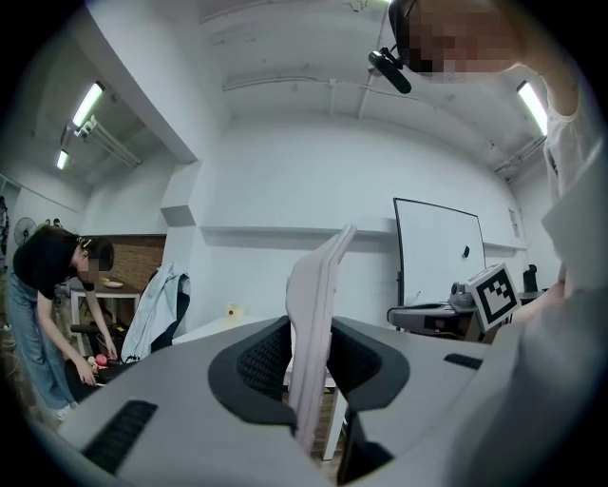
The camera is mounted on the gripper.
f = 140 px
<question>Need depth of the surface at column 206, row 176 from the camera. (in metres)</question>
<answer>about 1.193 m</answer>
<question>The surface at column 302, row 171 closer than 0.9 m to the lens? True or false?</question>
<answer>false</answer>
<question>whether the surface at column 390, row 225 is farther from the viewer than the surface at column 253, row 170
True or false?</question>
<answer>false</answer>
<question>Measure the straight-line distance from the surface at column 255, row 225 to the surface at column 290, row 244. (in metres)</question>
<answer>about 0.342 m</answer>
<question>Depth to the surface at column 255, row 225, please. (in metres)</question>
<answer>about 1.134 m</answer>
<question>Checking: how far is the surface at column 243, row 205 from my camera right now in metres?</question>
<answer>about 1.181 m</answer>
